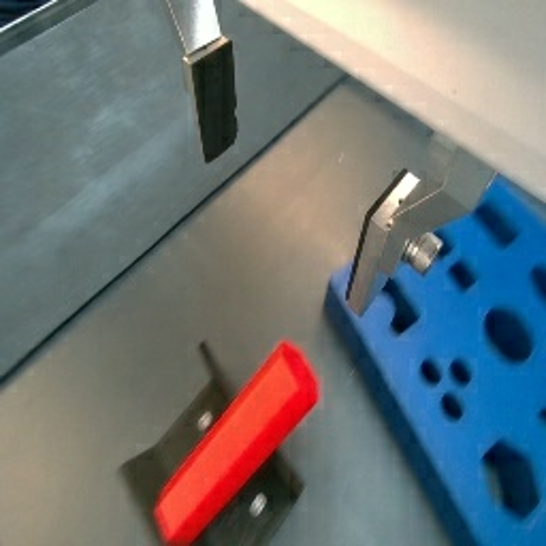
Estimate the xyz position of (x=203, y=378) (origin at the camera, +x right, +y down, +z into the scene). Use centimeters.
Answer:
(-6.6, 8.3, 35.0)

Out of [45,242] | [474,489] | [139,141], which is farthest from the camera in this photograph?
[139,141]

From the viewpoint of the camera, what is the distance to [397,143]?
475 mm

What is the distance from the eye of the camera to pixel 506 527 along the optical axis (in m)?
0.249

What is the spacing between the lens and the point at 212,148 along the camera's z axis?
15.9 centimetres

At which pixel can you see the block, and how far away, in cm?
(239, 444), 23.8 cm

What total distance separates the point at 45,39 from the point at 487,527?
530 millimetres

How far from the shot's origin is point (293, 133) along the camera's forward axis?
487 mm

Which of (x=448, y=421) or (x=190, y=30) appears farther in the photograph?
(x=448, y=421)

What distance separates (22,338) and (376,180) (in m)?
0.447

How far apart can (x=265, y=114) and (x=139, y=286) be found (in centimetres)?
24.6

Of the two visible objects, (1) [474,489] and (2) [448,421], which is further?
(2) [448,421]

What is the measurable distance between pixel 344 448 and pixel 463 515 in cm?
10.2

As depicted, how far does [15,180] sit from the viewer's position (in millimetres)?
345

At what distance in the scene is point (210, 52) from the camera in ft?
0.442

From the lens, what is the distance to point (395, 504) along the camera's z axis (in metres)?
0.301

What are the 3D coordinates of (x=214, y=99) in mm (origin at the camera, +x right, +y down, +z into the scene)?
(-23, -57, 146)

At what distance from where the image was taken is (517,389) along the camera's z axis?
0.947 feet
